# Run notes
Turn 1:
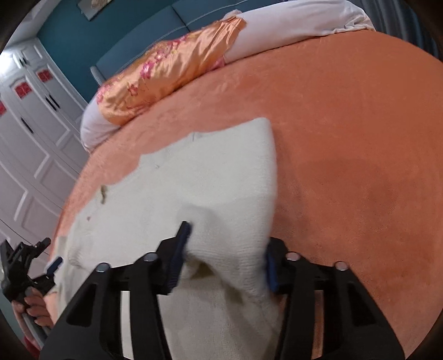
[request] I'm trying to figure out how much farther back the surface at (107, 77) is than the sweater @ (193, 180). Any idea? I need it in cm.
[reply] 97.4 centimetres
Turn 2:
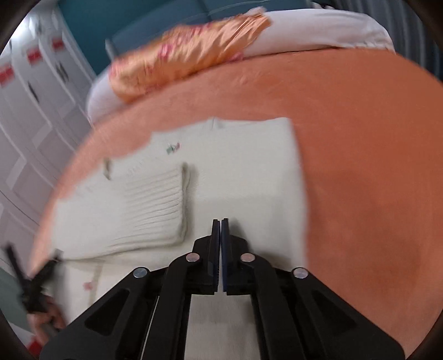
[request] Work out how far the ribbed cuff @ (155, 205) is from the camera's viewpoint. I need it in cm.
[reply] 16.0 centimetres
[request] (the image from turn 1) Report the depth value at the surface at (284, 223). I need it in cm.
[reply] 11.8 centimetres
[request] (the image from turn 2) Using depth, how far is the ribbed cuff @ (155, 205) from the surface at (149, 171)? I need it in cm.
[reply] 5.2 centimetres
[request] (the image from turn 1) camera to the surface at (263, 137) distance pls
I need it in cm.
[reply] 15.6 centimetres
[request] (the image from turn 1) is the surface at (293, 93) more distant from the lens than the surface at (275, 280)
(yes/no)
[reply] Yes
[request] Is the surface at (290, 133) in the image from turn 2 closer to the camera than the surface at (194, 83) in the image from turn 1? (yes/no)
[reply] Yes
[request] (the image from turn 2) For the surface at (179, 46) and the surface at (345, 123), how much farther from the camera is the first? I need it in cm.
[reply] 31.3 centimetres
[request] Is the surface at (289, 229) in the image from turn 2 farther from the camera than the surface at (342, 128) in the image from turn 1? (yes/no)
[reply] No
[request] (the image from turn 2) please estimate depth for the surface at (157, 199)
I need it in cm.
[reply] 16.3 centimetres
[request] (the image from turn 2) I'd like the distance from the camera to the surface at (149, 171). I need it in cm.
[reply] 19.2 centimetres
